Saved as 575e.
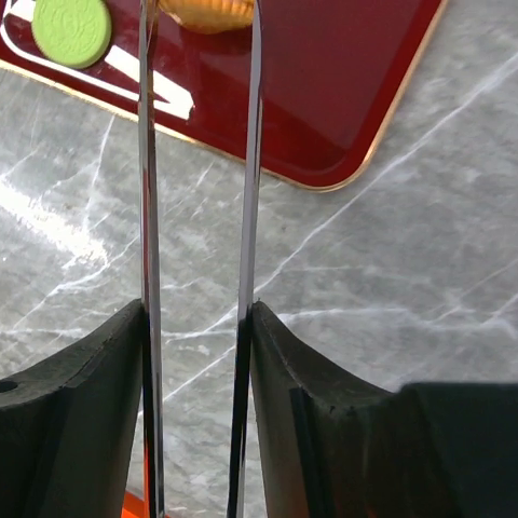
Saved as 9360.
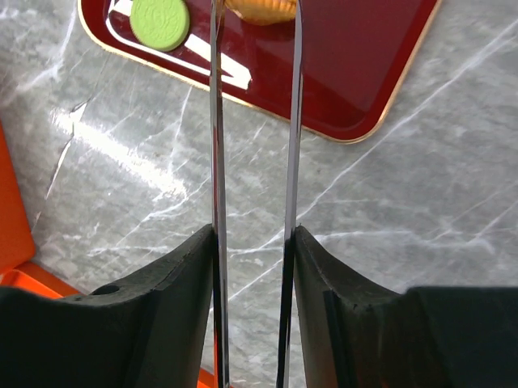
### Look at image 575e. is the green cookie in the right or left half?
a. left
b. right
a.

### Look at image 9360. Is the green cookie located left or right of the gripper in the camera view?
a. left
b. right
a.

